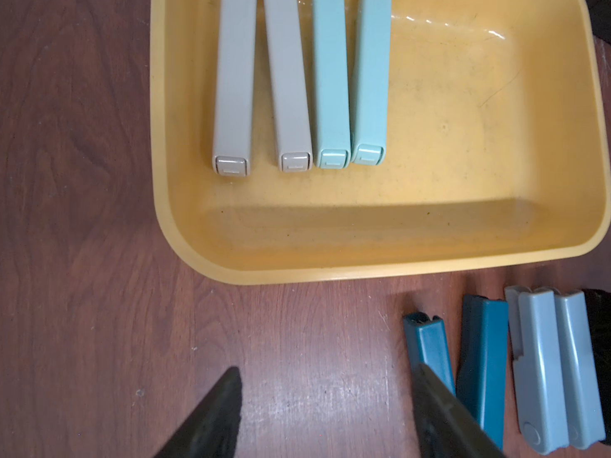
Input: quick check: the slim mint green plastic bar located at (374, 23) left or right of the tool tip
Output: right
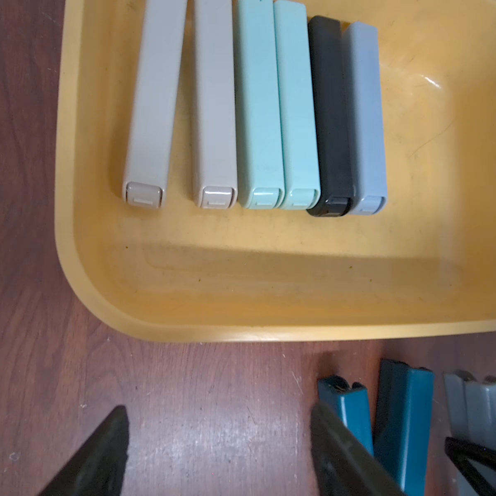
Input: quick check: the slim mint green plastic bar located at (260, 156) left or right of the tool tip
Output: right
